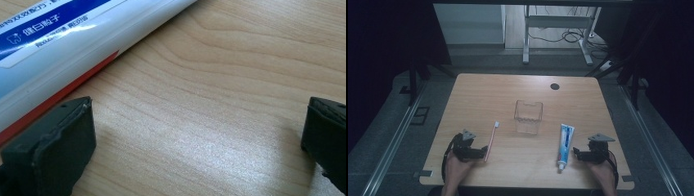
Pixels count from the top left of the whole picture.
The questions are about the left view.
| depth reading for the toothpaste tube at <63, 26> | 95 mm. |
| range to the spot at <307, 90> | 110 mm. |
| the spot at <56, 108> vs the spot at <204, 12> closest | The spot at <56, 108>. |
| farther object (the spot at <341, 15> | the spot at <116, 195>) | The spot at <341, 15>. |
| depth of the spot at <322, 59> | 118 mm. |
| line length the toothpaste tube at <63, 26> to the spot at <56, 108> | 39 mm. |
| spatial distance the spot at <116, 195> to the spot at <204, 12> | 108 mm. |
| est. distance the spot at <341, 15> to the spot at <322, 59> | 38 mm. |
